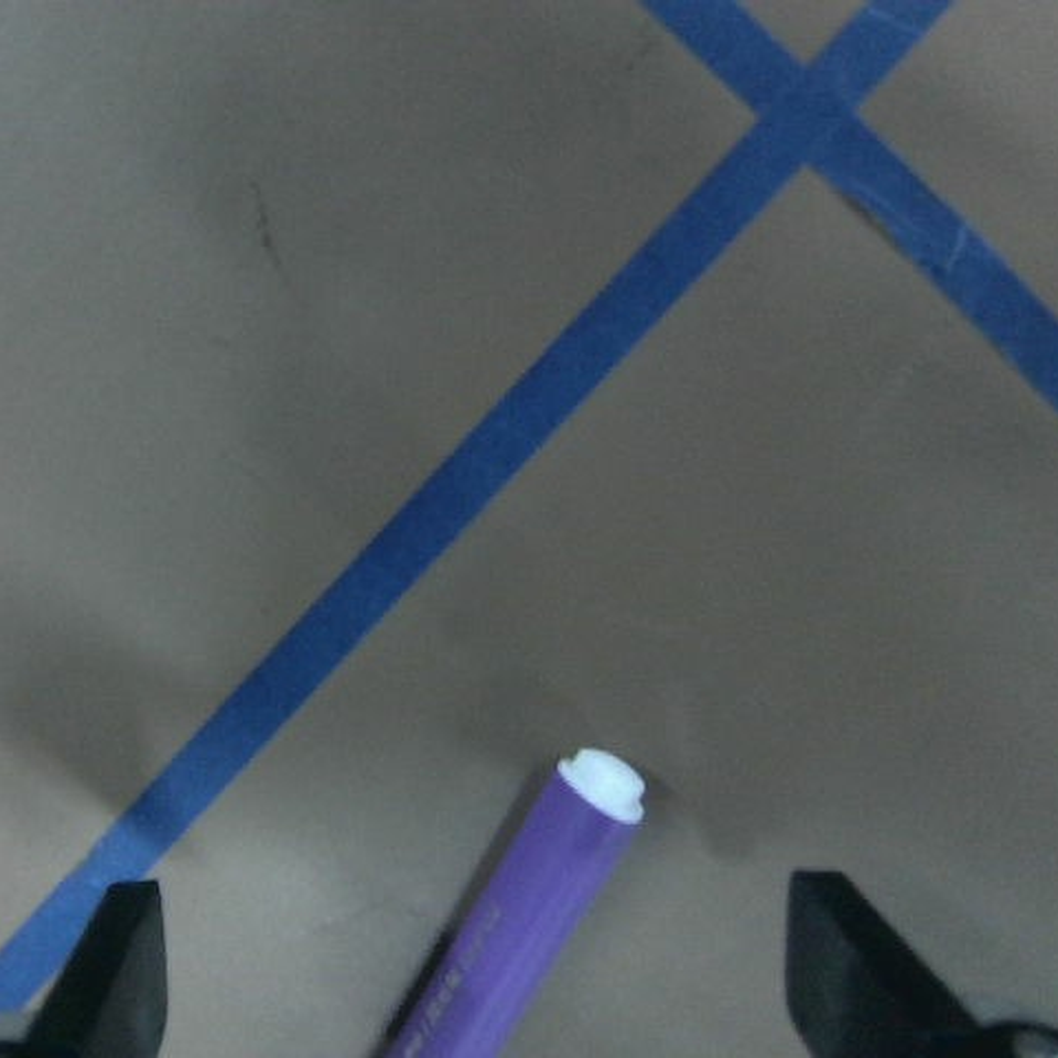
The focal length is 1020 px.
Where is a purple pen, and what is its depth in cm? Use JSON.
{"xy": [571, 838], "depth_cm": 16.4}
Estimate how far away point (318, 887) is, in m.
0.177
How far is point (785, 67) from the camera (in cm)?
15.8
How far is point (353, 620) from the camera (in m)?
0.171
